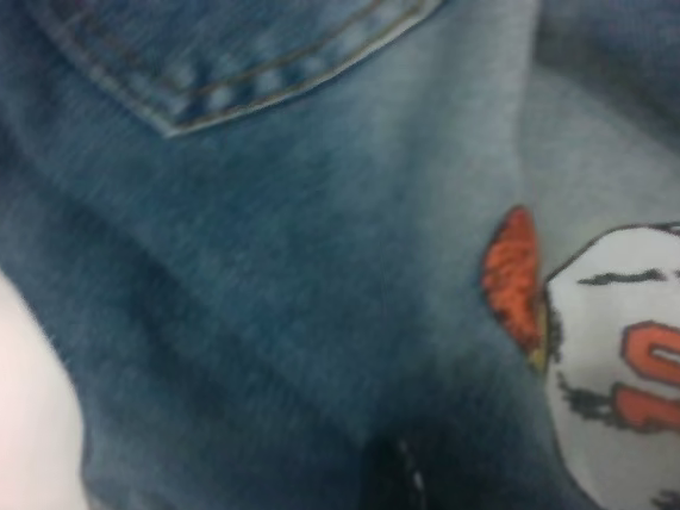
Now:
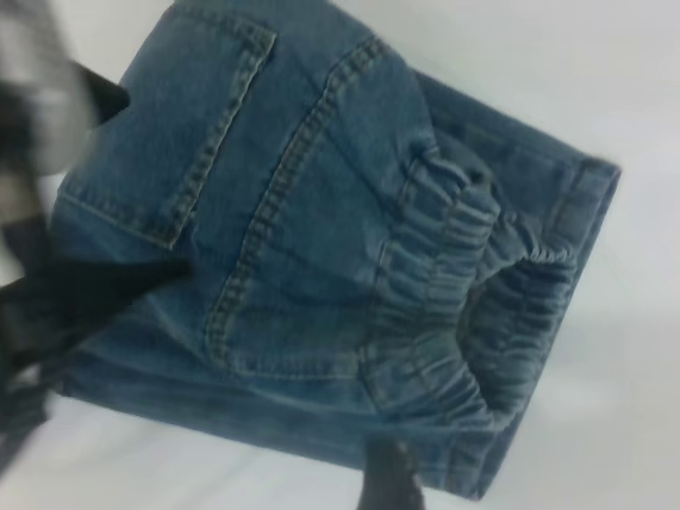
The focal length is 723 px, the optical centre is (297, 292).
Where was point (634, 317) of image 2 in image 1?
out of view
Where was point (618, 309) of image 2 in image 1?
out of view
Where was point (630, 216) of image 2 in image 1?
out of view
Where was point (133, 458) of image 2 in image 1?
out of view
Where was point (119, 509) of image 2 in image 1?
out of view
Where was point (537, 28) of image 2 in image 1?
out of view
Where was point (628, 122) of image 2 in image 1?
out of view
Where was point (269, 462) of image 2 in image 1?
out of view
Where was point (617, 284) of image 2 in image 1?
out of view
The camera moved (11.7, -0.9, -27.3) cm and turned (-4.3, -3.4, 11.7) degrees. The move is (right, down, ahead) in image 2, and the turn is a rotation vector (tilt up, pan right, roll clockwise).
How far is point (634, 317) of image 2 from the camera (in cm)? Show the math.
Match in image 1: out of view, so can't triangulate
Depth by eye ≈ 36.6 cm
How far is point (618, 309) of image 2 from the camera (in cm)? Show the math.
Match in image 1: out of view, so can't triangulate
Depth by eye ≈ 36.8 cm
